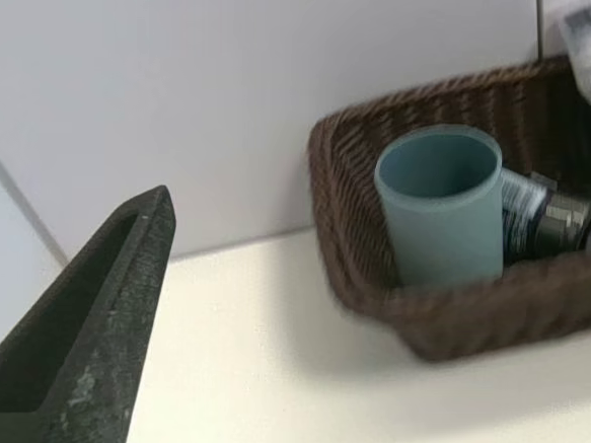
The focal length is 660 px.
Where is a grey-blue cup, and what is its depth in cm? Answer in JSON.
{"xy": [438, 167], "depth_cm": 41.1}
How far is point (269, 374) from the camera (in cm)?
44.2
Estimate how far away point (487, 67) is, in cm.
46.5
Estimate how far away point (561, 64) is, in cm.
45.6
